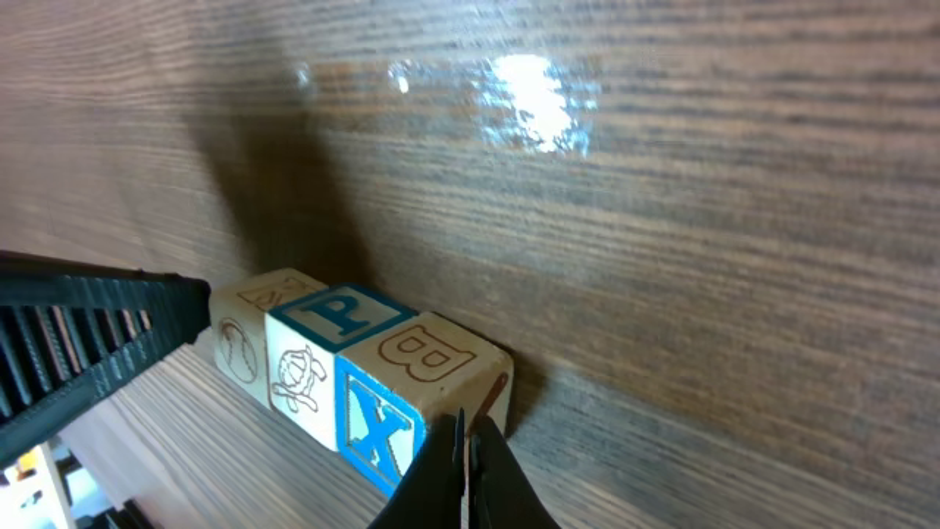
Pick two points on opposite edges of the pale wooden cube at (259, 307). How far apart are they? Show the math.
True span ≈ 3.5 cm
Endpoints: (228, 377), (277, 270)
Apparent span = √((277 − 228)² + (377 − 270)²) = 118 px
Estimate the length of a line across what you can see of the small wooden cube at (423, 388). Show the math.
True span ≈ 4.3 cm
Endpoints: (337, 439), (496, 347)
Apparent span = √((496 − 337)² + (439 − 347)²) = 184 px
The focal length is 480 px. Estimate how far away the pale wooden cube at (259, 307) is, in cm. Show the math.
Distance = focal length × true span ÷ apparent span = 480 × 3.5 ÷ 118 = 14.2 cm
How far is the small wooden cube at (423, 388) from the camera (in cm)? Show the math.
Distance = focal length × true span ÷ apparent span = 480 × 4.3 ÷ 184 = 11.2 cm
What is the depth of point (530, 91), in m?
0.094
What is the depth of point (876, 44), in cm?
6.3
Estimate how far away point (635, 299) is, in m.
0.092
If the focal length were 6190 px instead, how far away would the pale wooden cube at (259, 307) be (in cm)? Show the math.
Distance = focal length × true span ÷ apparent span = 6190 × 3.5 ÷ 118 = 183.6 cm
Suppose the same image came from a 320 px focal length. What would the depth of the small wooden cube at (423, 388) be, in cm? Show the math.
Distance = focal length × true span ÷ apparent span = 320 × 4.3 ÷ 184 = 7.5 cm
